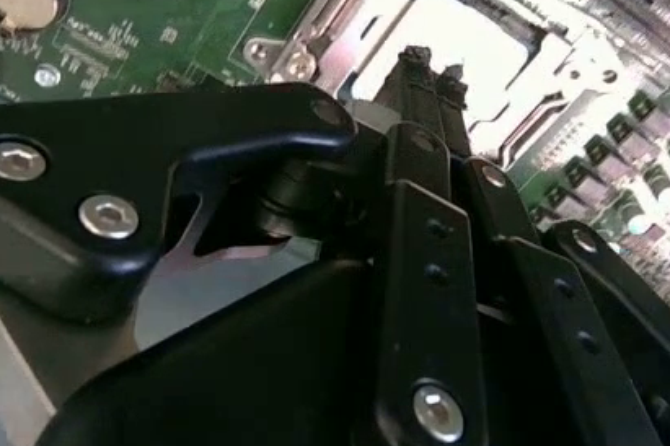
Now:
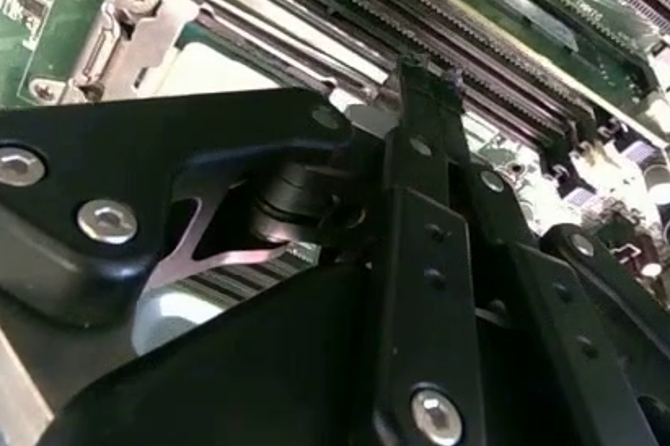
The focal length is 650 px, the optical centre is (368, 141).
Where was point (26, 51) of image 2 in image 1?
[250, 10]
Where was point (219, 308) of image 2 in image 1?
hidden
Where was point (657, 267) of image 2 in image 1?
out of view
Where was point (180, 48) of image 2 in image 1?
out of view
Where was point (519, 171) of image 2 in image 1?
out of view
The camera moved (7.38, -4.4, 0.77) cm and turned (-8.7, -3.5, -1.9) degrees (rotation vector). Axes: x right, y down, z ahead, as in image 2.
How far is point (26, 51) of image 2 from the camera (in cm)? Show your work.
In image 1: (250, 10)
Lens distortion: small
Corrected for the turn = (250, 10) rotated by (8.7, 3.5, 1.9) degrees = (293, -98)
Shift in x = 293 − 26 = 267 px
Pixels from centre = 293 − 368 = -75 px
Depth = (focal length × move right − pixels from centre × move ahead) / shift = (650 × 7.38 − (-75) × 0.77) / 267 = (4797 − (-57.75)) / 267 = 4854.75 / 267 = 18.2 cm
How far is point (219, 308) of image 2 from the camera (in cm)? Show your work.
In image 1: hidden, so can't triangulate
Estimated depth ≈ 24.6 cm
